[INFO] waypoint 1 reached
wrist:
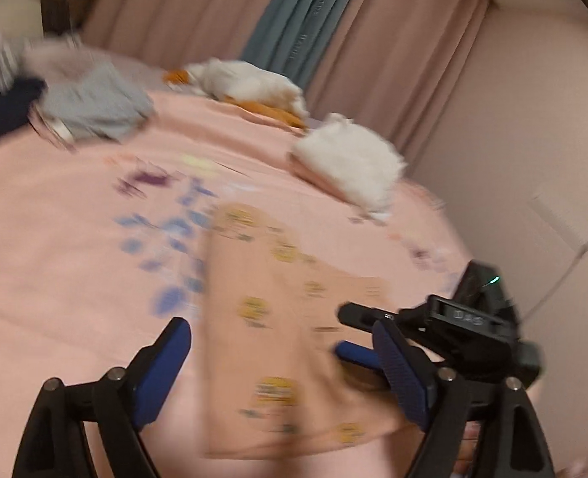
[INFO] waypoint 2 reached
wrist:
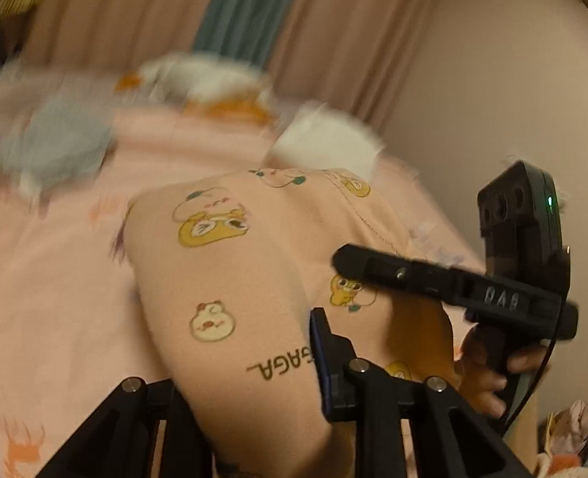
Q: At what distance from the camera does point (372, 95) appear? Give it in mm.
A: 1363 millimetres
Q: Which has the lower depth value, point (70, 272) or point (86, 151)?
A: point (70, 272)
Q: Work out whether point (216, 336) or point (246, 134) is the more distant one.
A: point (246, 134)
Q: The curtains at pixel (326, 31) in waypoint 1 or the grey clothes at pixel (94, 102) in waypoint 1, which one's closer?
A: the grey clothes
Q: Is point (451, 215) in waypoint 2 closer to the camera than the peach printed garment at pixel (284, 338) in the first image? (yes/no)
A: no
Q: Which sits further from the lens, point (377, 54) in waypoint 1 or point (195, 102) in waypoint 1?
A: point (377, 54) in waypoint 1
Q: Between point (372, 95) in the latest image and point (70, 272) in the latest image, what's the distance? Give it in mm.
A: 1648 millimetres
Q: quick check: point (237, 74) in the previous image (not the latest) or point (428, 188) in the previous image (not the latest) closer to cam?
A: point (237, 74) in the previous image (not the latest)
